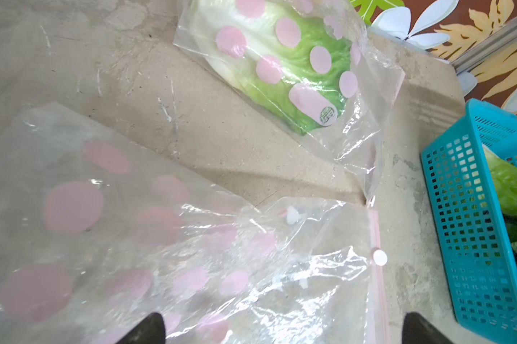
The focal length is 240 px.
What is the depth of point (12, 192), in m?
0.179
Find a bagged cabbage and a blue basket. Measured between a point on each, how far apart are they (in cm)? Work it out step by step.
Bagged cabbage: pixel (280, 38), depth ≈ 23.3 cm
Blue basket: pixel (506, 308), depth ≈ 30.8 cm
Gap across the image ≈ 39.8 cm
Depth gap = 30.8 - 23.3 = 7.5 cm
Distance = √(gap across the image² + depth gap²) = √(39.8² + 7.5²) = 40.5 cm
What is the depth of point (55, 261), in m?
0.181
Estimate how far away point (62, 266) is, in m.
0.182
